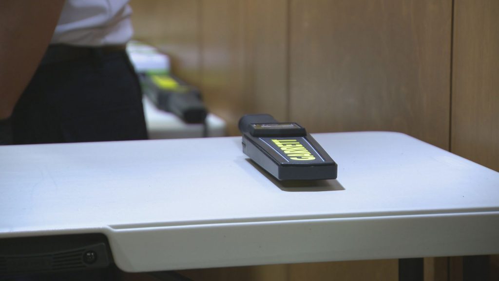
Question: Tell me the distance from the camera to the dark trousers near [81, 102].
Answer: About 2.23 meters

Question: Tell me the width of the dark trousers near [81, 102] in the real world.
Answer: About 0.32 meters

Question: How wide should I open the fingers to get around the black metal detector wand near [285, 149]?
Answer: About 0.10 meters

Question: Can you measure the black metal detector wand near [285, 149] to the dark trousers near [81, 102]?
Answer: About 0.78 meters

